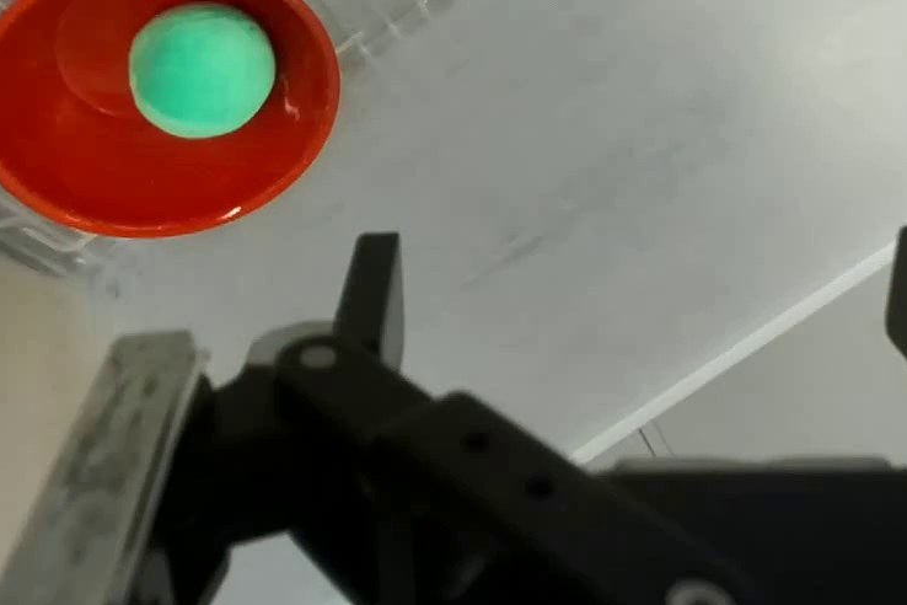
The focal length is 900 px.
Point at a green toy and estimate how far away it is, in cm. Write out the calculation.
Pixel: (202, 71)
Endpoints: (129, 75), (276, 67)
Size in the image = sqrt((276 - 129)^2 + (75 - 67)^2) = 147 px
Physical size ≈ 6.5 cm
Depth = focal length * physical size / size in the image = 900 * 6.5 / 147 = 39.8 cm
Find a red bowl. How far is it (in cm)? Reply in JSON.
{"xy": [85, 148], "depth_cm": 43.8}
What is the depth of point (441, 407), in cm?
9.8
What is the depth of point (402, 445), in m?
0.092
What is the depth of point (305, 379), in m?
0.111
